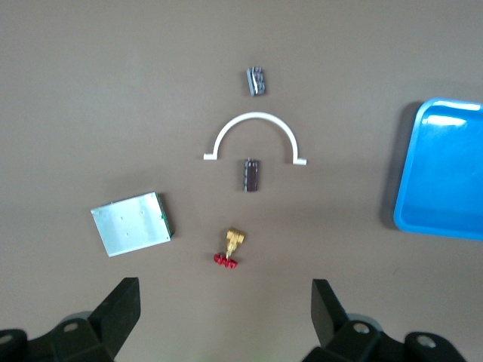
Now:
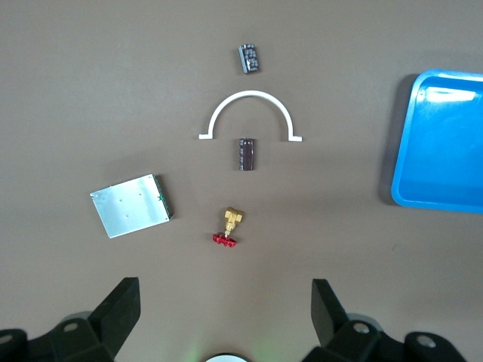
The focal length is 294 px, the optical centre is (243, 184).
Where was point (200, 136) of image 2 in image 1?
[205, 156]
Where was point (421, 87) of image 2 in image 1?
[425, 115]
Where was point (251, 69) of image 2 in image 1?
[258, 91]
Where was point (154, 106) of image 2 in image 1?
[159, 125]
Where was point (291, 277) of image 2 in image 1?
[291, 299]
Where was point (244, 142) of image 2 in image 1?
[248, 164]
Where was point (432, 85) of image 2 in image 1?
[435, 113]
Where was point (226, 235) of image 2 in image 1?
[227, 256]
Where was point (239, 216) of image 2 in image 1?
[241, 237]
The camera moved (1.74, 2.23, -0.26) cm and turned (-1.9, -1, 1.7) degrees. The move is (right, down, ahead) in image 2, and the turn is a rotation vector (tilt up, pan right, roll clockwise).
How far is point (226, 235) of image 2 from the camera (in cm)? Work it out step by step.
In image 1: (227, 256)
Lens distortion: small
Corrected for the turn = (227, 256) rotated by (1.9, 1, -1.7) degrees = (234, 246)
Disparity in y = 246 - 235 = 11 px
Pixels from centre = 246 - 184 = 62 px
Depth = (focal length * move down - pixels from centre * move ahead) / disparity = (294 * 2.23 - 62 * (-0.26)) / 11 = (655.62 - (-16.12)) / 11 = 671.74 / 11 = 61.1 cm
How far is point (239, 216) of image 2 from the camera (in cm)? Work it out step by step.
In image 1: (241, 237)
Lens distortion: small
Corrected for the turn = (241, 237) rotated by (1.9, 1, -1.7) degrees = (248, 227)
Disparity in y = 227 - 216 = 11 px
Pixels from centre = 227 - 184 = 43 px
Depth = (focal length * move down - pixels from centre * move ahead) / disparity = (294 * 2.23 - 43 * (-0.26)) / 11 = (655.62 - (-11.18)) / 11 = 666.8 / 11 = 60.6 cm
